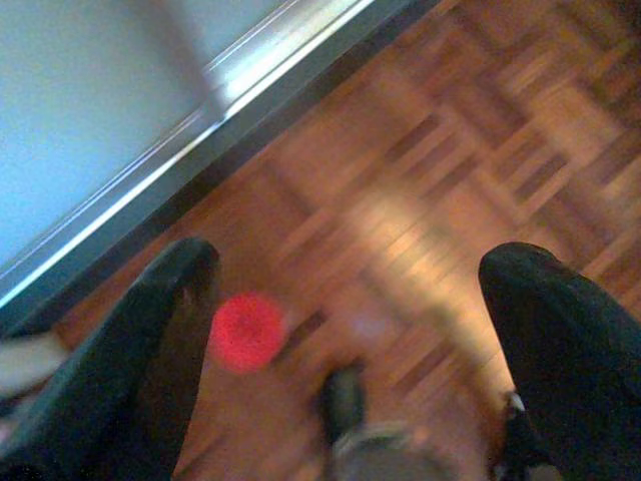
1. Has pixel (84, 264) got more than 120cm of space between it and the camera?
no
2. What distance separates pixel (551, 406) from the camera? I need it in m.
approximately 0.074m
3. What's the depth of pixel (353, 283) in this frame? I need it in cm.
approximately 66.8cm
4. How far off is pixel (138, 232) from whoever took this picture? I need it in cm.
approximately 63.2cm
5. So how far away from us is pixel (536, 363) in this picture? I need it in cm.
approximately 7.8cm
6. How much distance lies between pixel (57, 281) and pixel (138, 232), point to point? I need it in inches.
approximately 5.2in
